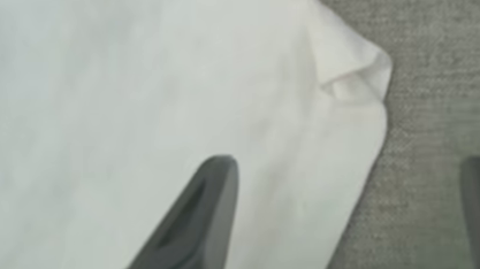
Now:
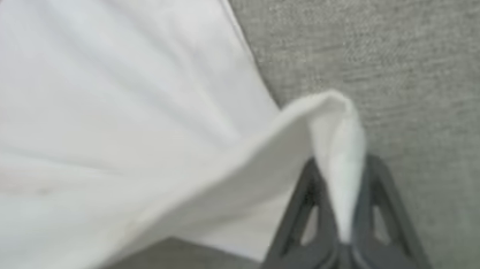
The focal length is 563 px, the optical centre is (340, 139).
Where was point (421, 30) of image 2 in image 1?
out of view
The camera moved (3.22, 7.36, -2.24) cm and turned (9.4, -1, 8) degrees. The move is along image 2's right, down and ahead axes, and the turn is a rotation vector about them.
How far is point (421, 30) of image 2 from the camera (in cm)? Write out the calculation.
In image 1: out of view, so can't triangulate
Depth ≈ 13.8 cm
